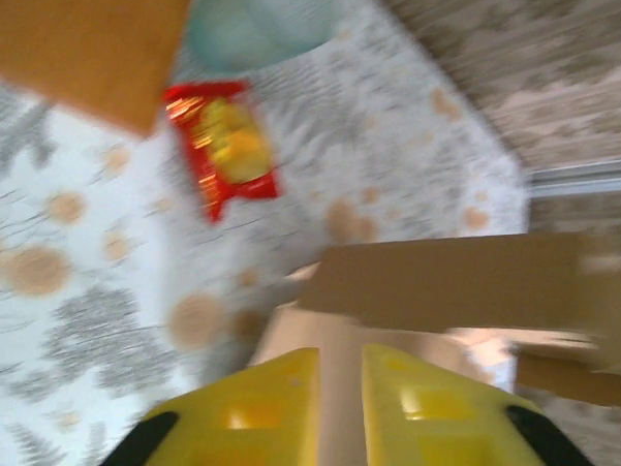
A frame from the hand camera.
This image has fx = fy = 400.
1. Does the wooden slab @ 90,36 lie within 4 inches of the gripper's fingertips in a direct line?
no
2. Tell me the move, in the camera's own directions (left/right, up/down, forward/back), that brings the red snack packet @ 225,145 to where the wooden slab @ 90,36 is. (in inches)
2.7 inches to the left / 2.2 inches up / 1.9 inches back
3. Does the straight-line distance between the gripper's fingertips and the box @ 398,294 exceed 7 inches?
no
